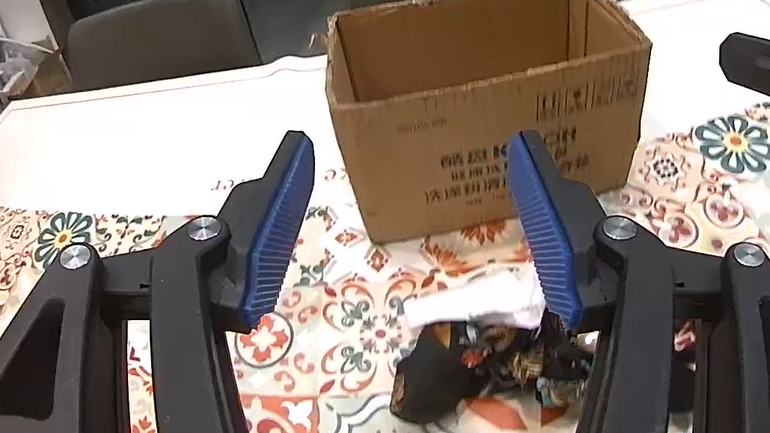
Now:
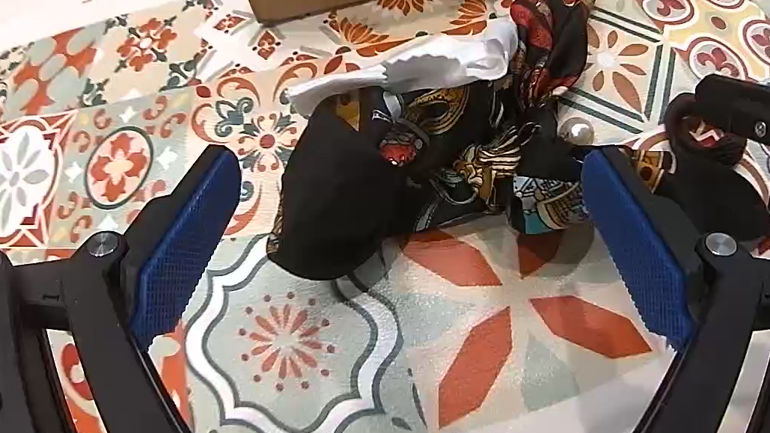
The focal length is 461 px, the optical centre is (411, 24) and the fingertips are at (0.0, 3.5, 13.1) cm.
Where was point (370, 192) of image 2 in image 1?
[454, 380]
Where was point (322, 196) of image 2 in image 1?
[427, 383]
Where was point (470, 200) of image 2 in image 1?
[513, 384]
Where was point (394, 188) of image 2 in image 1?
[468, 375]
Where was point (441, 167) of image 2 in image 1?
[498, 362]
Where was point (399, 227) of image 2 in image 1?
[468, 394]
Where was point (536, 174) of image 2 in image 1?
[551, 377]
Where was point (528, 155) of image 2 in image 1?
[547, 367]
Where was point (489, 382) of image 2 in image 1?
out of view
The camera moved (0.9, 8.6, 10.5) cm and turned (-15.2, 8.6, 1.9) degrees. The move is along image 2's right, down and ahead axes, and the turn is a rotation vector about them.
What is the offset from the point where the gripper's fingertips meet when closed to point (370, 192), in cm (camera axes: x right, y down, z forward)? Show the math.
Match in image 1: (454, 380)
Lens distortion: too large to triangulate
Depth by eye ≈ 14.4 cm
Right of the camera ≈ -1.3 cm
Down from the camera ≈ 5.5 cm
From the fingertips = (right, down, depth) − fingertips = (-1.3, 5.5, 14.4) − (0.0, 3.5, 13.1) = (-1.3, 2.0, 1.3) cm
Between the fingers? no
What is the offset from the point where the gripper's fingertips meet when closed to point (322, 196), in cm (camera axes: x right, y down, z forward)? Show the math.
Match in image 1: (427, 383)
Lens distortion: too large to triangulate
Depth by eye ≈ 13.7 cm
Right of the camera ≈ -2.8 cm
Down from the camera ≈ 5.5 cm
From the fingertips = (right, down, depth) − fingertips = (-2.8, 5.5, 13.7) − (0.0, 3.5, 13.1) = (-2.8, 2.0, 0.6) cm
Between the fingers? no
